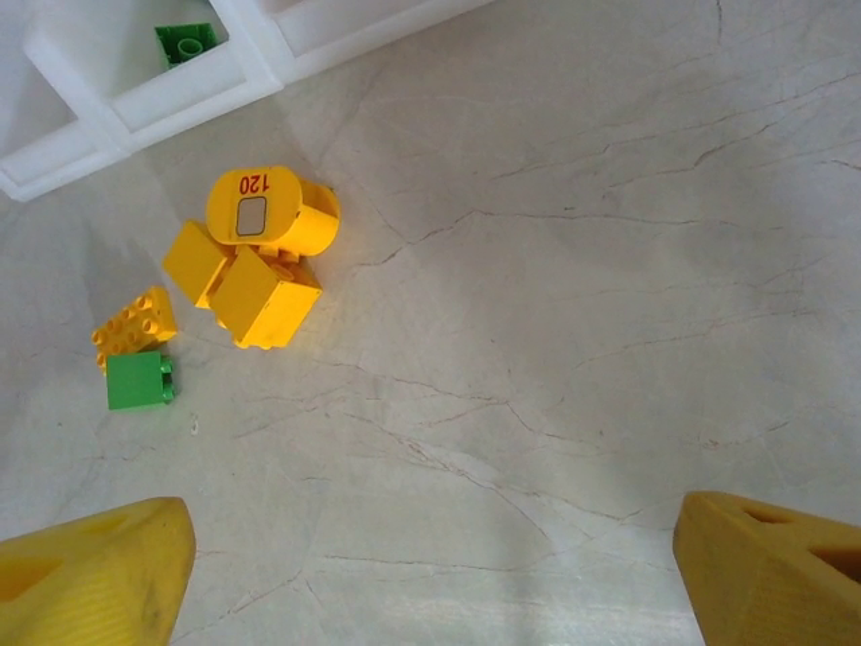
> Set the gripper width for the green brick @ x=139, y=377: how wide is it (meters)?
Roughly 0.035 metres.
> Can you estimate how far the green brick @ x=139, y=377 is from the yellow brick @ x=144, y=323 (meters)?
roughly 0.033 metres
